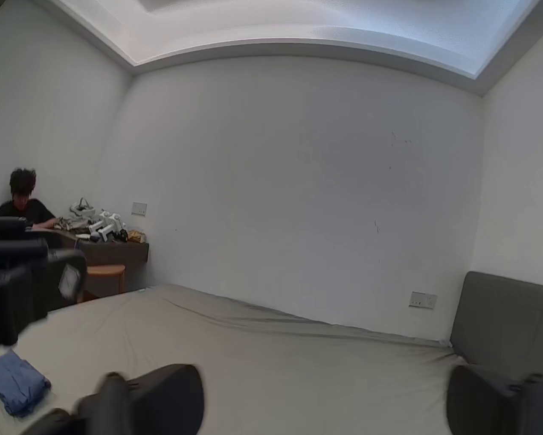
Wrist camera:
What distance is pixel x=120, y=252 from the camera at? Tell me briefly.
Answer:
1.51 m.
Which of pixel x=498, y=312 or pixel x=325, y=147 is the shorter distance from the camera? Tell me briefly.
Answer:
Pixel x=498, y=312, by the look of it.
Tell me which of pixel x=315, y=363 and pixel x=357, y=93 is more distant from the lens. Tell me briefly.
Answer:
Pixel x=357, y=93 is more distant.
Depth to pixel x=342, y=207, please. Tell me briefly.
Answer:
1.42 m.
Pixel x=413, y=156 and pixel x=120, y=252: distance? Tell me briefly.
Answer:
roughly 2.05 m
